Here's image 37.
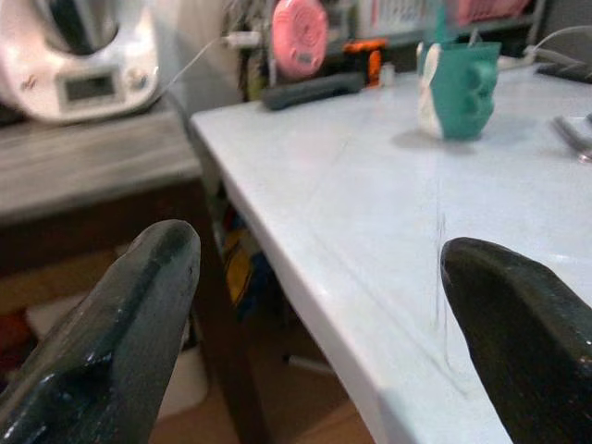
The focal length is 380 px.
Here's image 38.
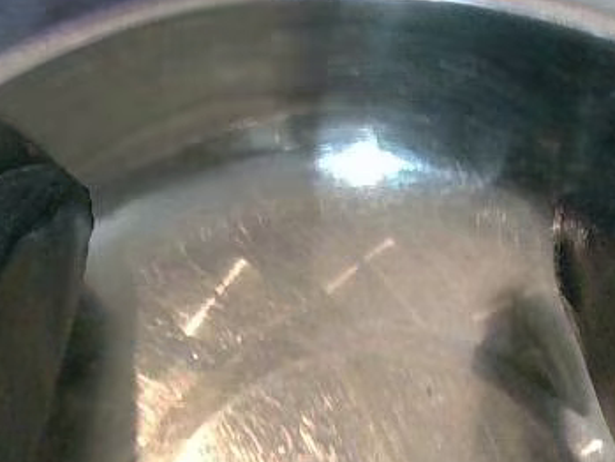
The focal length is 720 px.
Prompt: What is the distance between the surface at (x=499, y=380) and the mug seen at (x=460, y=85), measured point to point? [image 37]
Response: 14.1 in

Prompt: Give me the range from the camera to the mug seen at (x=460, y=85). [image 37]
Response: 14.5 in

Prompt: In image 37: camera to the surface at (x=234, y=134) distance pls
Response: 22.2 in

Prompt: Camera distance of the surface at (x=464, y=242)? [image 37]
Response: 3.7 in

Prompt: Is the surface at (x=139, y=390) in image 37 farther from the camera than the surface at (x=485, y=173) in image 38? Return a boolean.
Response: false

